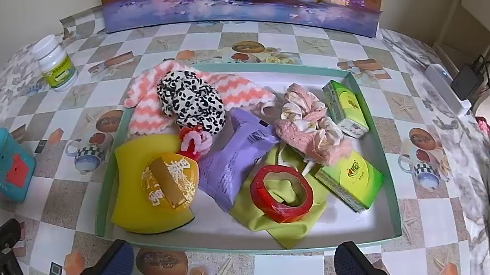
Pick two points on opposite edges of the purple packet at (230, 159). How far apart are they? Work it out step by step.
True span ≈ 9.1 cm
Endpoints: (206, 193), (259, 119)
Apparent span = √((259 - 206)² + (193 - 119)²) = 91 px
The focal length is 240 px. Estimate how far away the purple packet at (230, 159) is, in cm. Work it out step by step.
Distance from the camera = focal length · true span / apparent span = 240 · 9.1 / 91 = 24.0 cm
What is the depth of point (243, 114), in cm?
24.1
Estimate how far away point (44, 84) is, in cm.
36.7
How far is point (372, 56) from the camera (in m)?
0.354
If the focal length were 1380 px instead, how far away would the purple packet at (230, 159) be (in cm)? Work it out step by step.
Distance from the camera = focal length · true span / apparent span = 1380 · 9.1 / 91 = 138.0 cm
